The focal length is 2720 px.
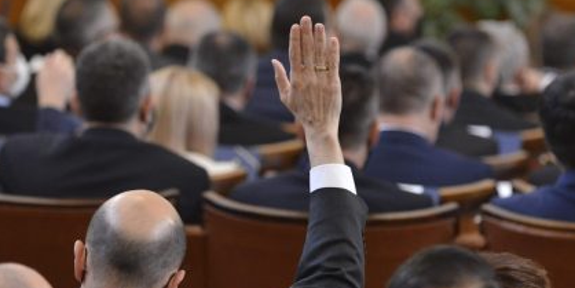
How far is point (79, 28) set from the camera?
43.7ft

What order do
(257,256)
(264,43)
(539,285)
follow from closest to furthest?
(539,285) < (257,256) < (264,43)

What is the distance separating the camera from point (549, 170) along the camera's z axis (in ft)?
30.6

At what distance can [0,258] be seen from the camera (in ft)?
26.8

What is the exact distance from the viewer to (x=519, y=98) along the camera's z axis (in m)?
13.6

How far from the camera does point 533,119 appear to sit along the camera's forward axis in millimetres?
13143

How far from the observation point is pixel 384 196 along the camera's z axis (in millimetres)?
8166

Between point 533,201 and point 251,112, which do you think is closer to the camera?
point 533,201

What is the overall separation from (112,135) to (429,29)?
10981mm

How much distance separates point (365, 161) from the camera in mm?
9193

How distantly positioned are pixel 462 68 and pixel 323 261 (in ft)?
24.4

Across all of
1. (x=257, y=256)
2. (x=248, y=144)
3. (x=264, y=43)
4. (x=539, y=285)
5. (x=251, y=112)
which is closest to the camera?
(x=539, y=285)

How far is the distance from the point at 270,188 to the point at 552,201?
35.5 inches

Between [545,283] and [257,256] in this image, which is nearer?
[545,283]

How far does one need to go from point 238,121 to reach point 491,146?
106cm

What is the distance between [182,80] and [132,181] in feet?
3.72

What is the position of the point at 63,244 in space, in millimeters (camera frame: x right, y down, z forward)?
(-657, 295, 8012)

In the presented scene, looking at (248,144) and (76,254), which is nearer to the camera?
(76,254)

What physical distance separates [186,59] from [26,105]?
12.3ft

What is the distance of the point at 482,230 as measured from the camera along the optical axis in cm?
806

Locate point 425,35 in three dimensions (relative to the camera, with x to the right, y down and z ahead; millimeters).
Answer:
(1000, -786, 19682)

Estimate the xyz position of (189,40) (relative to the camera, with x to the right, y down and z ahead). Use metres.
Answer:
(-0.56, -0.59, 15.46)

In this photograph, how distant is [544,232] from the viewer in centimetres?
762
